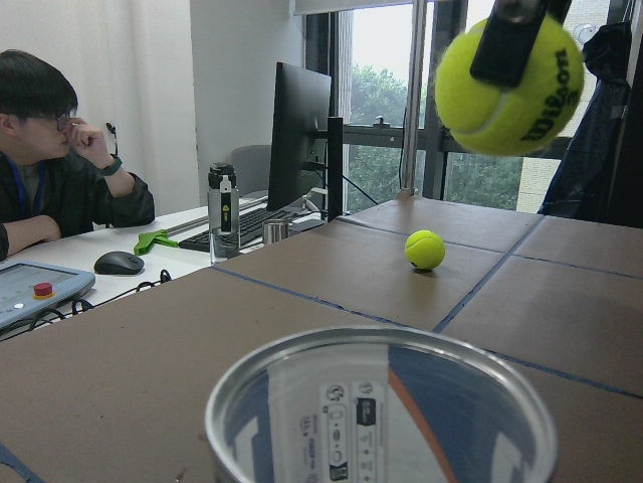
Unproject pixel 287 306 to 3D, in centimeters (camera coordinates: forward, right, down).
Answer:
(65.1, -4.8, 8.7)

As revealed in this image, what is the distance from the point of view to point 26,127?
107.3 cm

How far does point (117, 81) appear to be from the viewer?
237.1cm

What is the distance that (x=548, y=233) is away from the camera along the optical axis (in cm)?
104.0

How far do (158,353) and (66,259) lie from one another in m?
0.72

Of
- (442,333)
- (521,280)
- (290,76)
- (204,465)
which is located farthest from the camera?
(290,76)

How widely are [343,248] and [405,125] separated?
1.951ft

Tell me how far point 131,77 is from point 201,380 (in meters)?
2.34

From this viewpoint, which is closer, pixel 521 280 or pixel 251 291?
pixel 251 291

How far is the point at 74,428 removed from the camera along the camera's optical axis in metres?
0.40

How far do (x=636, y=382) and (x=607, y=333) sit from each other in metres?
0.12

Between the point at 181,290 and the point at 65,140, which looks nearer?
the point at 181,290

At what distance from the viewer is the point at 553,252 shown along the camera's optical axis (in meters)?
0.92

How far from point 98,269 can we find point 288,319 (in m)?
0.60

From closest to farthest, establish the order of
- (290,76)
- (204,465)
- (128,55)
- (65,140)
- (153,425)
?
(204,465)
(153,425)
(290,76)
(65,140)
(128,55)

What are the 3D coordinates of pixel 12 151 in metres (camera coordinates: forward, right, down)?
(1.113, -0.740, -0.222)

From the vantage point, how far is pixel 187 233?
4.310 feet

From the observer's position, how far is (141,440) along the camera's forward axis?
0.39 m

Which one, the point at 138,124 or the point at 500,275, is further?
the point at 138,124

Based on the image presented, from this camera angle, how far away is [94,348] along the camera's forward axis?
52.9 centimetres

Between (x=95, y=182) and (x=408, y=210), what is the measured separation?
86.6 centimetres

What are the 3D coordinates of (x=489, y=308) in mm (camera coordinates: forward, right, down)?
(658, 236, 90)

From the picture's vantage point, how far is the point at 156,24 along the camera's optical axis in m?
2.25
